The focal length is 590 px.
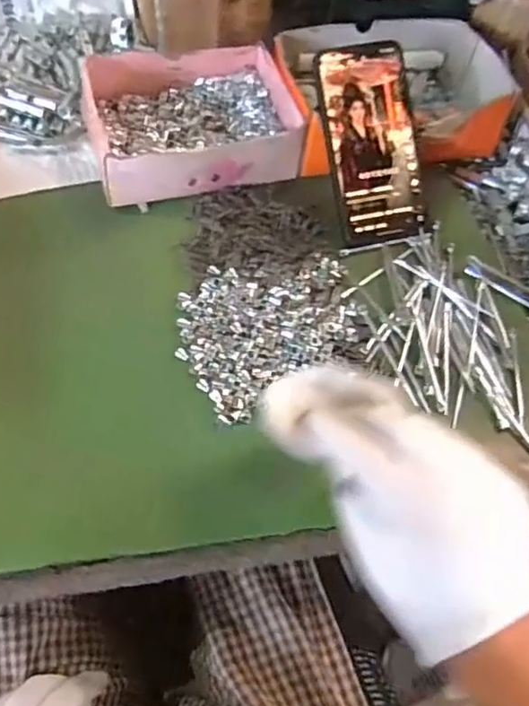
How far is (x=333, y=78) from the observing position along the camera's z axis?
19.43 inches

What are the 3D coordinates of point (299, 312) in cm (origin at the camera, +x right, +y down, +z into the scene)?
(2.7, -3.1, 45.7)

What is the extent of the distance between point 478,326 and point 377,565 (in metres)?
0.238

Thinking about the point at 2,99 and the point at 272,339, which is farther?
the point at 2,99

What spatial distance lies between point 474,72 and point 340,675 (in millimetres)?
546

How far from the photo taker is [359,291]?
47.6 cm

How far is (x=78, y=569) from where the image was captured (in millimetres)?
357

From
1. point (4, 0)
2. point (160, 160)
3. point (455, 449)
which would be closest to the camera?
point (455, 449)

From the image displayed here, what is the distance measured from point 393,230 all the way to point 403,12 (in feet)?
0.810

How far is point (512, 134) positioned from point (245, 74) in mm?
264

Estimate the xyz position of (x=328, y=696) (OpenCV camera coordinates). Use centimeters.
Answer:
(4.5, 24.4, 41.0)

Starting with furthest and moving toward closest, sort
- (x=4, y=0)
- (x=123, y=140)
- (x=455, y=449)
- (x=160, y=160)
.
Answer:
(x=4, y=0) → (x=123, y=140) → (x=160, y=160) → (x=455, y=449)

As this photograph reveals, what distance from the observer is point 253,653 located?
17.28 inches

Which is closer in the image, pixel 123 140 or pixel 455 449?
pixel 455 449

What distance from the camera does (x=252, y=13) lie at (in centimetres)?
60.6

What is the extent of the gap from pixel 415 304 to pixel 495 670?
0.880 feet

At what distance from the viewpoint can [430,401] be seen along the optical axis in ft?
1.409

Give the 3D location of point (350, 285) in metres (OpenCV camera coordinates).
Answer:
(0.068, -0.053, 0.478)

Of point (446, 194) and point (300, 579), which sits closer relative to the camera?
point (300, 579)

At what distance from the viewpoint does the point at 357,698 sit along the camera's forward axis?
0.416 meters

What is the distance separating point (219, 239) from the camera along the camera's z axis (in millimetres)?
492

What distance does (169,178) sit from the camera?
0.503 m

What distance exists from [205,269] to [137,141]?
0.155m
